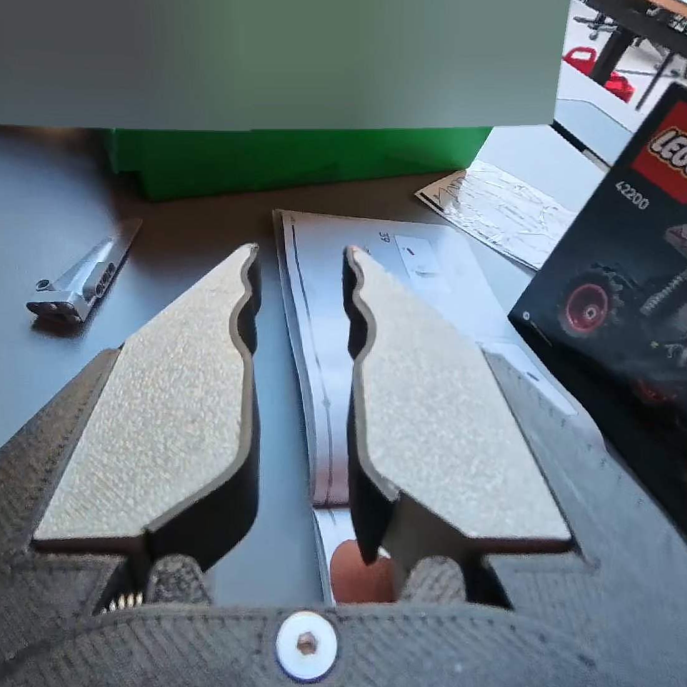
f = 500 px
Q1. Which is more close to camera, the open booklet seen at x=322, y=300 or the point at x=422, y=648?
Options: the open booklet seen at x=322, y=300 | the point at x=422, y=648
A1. the point at x=422, y=648

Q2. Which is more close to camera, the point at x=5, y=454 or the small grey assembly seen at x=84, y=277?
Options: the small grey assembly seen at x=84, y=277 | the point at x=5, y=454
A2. the point at x=5, y=454

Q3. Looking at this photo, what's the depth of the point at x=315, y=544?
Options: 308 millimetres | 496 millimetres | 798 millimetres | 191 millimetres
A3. 191 millimetres

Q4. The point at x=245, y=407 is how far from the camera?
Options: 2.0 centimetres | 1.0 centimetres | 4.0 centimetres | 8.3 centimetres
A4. 8.3 centimetres

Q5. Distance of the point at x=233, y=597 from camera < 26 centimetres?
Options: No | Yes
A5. Yes

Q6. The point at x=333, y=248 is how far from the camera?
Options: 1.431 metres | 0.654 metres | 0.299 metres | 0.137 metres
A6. 0.299 metres

